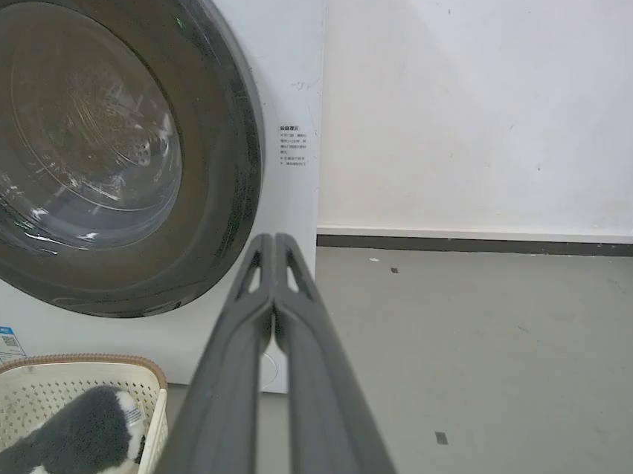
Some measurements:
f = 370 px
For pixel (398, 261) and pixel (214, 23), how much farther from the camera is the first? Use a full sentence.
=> Taking pixel (214, 23) as the reference, pixel (398, 261) is farther away by 741 millimetres.
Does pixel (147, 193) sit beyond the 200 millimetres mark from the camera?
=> yep
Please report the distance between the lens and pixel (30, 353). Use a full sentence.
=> Measured from the camera, pixel (30, 353) is 615 millimetres away.
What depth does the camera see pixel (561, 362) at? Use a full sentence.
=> The range from the camera to pixel (561, 362) is 776 millimetres.
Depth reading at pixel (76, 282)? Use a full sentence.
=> The distance from the camera to pixel (76, 282) comes out to 470 millimetres.
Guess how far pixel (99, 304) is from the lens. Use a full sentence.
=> The distance from the camera to pixel (99, 304) is 482 millimetres.
